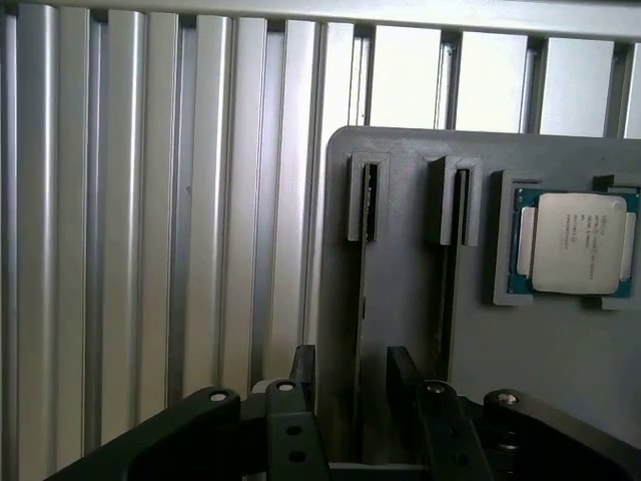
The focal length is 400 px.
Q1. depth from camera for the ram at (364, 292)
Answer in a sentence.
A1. The ram at (364, 292) sits 17.8 centimetres from the camera.

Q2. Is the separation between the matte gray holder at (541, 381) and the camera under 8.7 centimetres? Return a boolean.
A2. False

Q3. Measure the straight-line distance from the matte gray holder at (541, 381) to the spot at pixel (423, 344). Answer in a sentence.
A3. The Euclidean distance from the matte gray holder at (541, 381) to the spot at pixel (423, 344) measures 5.8 centimetres.

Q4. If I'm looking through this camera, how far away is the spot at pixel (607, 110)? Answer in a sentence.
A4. In this image, the depth of the spot at pixel (607, 110) is roughly 18.0 centimetres.

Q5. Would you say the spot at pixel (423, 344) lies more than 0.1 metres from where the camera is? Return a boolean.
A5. True

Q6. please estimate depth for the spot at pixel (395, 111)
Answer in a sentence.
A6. In this image, the depth of the spot at pixel (395, 111) is roughly 17.7 centimetres.

